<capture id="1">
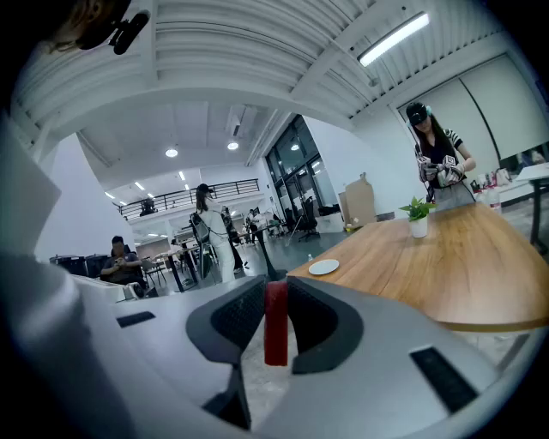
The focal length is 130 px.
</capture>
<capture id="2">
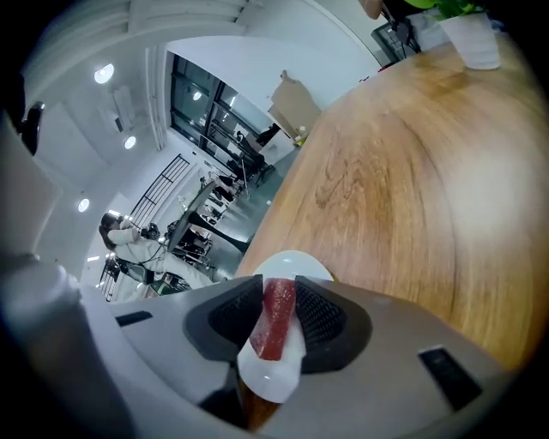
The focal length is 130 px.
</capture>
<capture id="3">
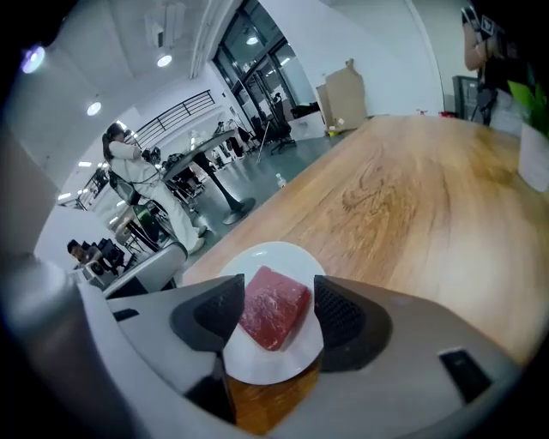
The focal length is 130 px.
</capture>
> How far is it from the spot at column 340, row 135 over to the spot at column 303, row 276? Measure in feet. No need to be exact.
9 feet
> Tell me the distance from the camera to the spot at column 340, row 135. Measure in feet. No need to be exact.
7 feet
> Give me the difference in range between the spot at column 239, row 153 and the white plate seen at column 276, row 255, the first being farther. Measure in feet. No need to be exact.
16 feet
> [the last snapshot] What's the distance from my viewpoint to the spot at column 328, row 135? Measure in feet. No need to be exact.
8 feet
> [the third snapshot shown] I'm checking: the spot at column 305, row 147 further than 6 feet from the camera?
yes
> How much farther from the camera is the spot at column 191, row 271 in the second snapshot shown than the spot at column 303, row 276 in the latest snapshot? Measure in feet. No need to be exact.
3 feet
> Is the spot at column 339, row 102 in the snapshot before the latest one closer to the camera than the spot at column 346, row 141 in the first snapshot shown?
yes
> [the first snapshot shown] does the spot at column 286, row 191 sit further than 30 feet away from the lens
no
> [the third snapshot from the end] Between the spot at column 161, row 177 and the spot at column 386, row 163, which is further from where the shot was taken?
the spot at column 161, row 177
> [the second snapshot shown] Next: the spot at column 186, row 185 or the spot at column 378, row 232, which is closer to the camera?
the spot at column 378, row 232
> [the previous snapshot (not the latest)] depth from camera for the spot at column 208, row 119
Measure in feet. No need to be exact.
11 feet
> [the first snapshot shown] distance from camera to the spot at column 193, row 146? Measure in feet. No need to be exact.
18 feet
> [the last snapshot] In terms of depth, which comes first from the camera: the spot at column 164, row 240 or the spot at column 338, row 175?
the spot at column 338, row 175
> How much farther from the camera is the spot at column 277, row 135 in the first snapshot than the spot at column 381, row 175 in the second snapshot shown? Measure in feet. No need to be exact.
18 feet
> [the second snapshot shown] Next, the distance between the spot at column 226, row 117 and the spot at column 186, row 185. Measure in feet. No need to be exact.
12 feet
